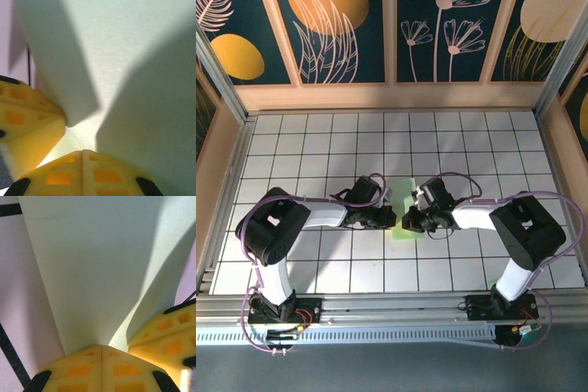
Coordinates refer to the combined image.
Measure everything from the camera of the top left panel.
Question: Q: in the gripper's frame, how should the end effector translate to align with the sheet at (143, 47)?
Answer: 2 cm right and 6 cm up in the tool frame.

